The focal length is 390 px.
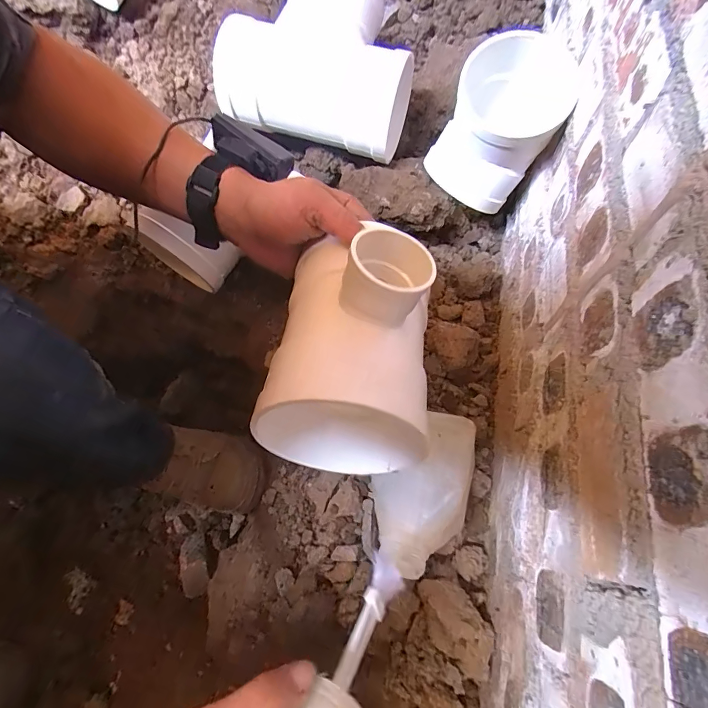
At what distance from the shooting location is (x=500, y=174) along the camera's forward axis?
46.7 cm

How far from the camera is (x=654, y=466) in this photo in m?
0.200

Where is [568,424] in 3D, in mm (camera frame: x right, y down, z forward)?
(161, 53, 295)

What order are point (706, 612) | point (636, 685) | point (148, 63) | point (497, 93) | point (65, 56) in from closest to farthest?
point (706, 612), point (636, 685), point (65, 56), point (497, 93), point (148, 63)

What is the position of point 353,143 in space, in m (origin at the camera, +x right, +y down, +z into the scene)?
(-0.001, -0.263, 0.492)

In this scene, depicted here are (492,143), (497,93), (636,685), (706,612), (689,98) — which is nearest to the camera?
(706,612)

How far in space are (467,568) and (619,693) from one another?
0.200m

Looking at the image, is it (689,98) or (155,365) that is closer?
(689,98)

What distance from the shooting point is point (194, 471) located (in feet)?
1.872

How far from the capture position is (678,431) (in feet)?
0.616

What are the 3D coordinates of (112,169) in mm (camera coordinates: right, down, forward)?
(-208, -159, 339)

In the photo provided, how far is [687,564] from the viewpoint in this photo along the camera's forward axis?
0.555 feet

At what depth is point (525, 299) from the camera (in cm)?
45.1

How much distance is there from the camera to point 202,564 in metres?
0.538

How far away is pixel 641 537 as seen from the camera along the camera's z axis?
199 millimetres

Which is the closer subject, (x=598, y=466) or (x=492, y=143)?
(x=598, y=466)

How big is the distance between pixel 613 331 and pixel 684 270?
68 millimetres

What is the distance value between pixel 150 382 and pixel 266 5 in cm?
60.8

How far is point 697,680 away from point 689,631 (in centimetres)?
1.7

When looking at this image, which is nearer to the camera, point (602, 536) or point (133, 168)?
point (602, 536)

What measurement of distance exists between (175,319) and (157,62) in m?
0.360

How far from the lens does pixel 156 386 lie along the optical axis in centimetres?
63.0

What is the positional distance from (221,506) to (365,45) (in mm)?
626
